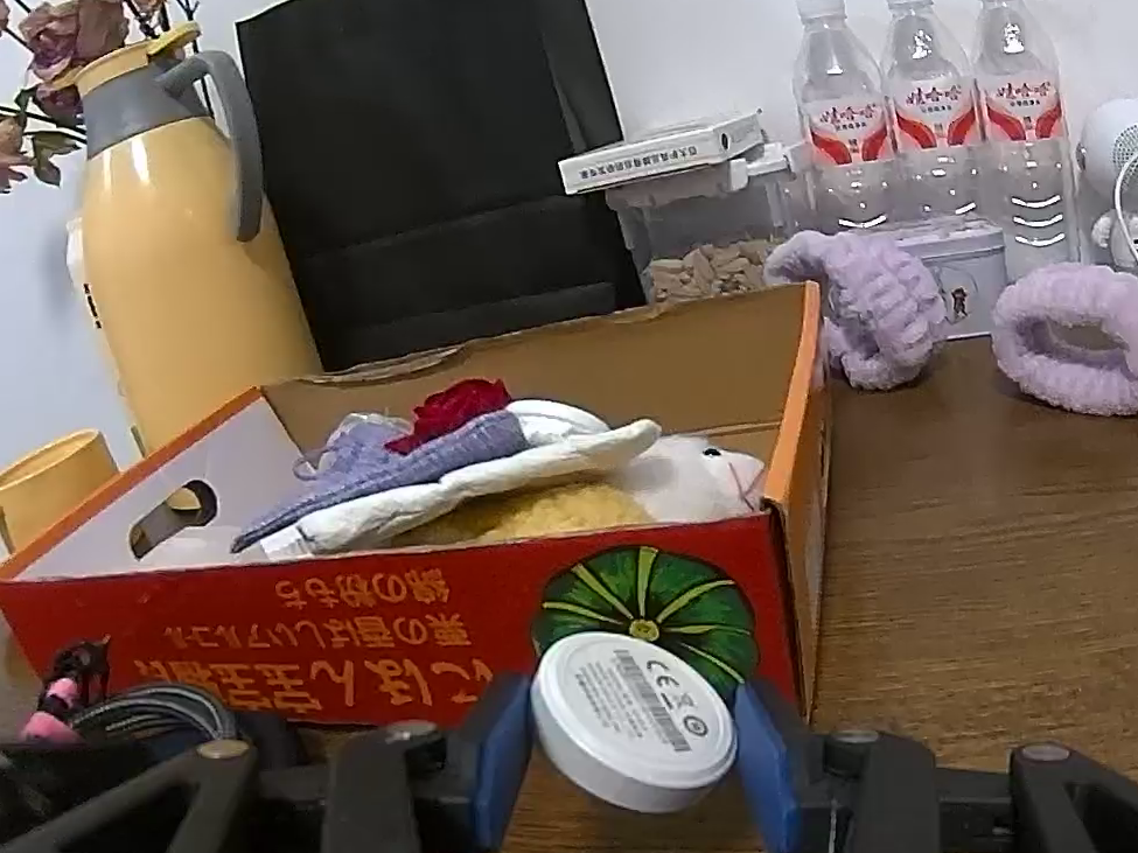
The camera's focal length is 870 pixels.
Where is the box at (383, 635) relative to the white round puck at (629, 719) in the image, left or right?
left
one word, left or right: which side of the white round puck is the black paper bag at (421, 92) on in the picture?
left
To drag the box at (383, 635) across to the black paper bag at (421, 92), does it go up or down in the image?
up
